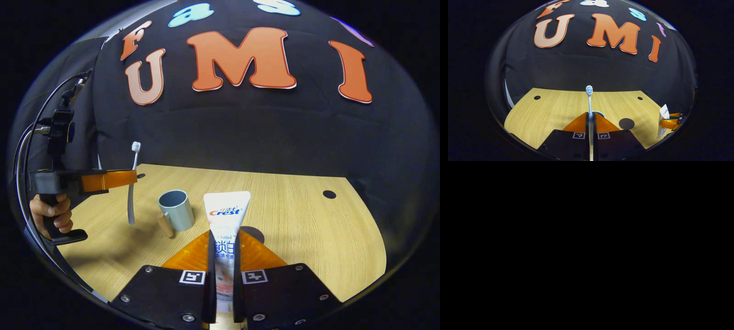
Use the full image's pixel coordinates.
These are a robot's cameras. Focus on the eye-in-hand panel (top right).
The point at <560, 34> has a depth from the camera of 34.3 centimetres.
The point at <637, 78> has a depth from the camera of 55.9 centimetres.
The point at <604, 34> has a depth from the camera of 37.3 centimetres.
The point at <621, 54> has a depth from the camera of 45.0 centimetres.
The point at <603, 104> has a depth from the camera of 44.8 centimetres.
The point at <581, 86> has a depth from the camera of 55.1 centimetres.
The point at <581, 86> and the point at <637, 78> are 50.1 centimetres apart.
